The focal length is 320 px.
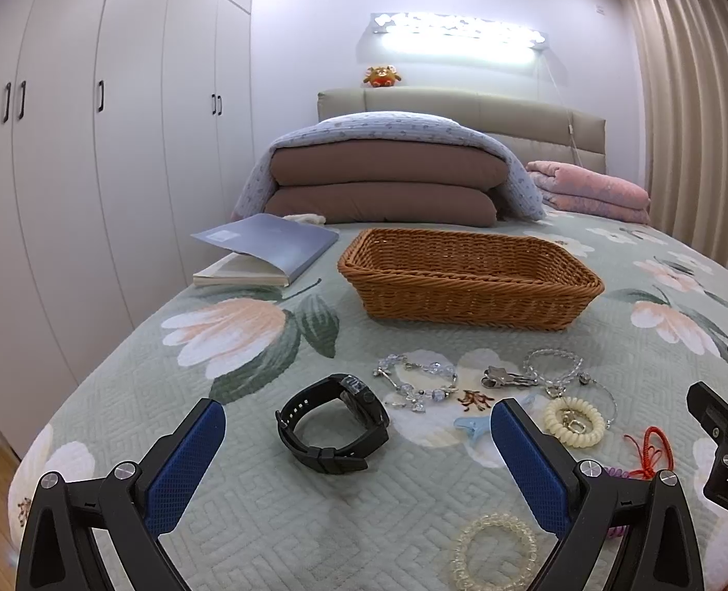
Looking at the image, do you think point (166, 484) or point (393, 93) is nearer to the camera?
point (166, 484)

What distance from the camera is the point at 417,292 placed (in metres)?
0.308

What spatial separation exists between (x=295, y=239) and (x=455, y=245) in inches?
11.01

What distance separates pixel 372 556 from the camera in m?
0.125

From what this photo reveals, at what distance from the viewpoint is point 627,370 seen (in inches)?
9.25

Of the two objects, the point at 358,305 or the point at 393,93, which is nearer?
the point at 358,305

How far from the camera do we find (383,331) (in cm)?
32.7

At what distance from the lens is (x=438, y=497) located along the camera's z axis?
0.156 metres

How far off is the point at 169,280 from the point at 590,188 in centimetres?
196.0

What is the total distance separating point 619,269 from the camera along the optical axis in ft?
1.663

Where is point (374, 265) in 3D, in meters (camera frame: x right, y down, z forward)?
(0.015, -0.042, 0.446)

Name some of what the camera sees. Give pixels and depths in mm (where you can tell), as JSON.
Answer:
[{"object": "clear bead bracelet", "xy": [554, 363]}, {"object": "black watch", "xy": [334, 423], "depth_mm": 215}, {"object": "clear coil tie", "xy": [494, 560]}, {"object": "brown wicker basket", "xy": [471, 278], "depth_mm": 287}, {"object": "blue book", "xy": [264, 252], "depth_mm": 459}, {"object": "cream coil hair tie", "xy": [574, 423]}]

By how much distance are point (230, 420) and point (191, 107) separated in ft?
5.386

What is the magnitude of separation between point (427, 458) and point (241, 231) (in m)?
0.475

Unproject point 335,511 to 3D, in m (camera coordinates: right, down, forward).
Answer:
(-0.016, 0.122, 0.151)

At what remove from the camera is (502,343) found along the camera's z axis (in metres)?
0.297

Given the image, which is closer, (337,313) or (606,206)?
(337,313)

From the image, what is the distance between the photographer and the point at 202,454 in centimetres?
8.3
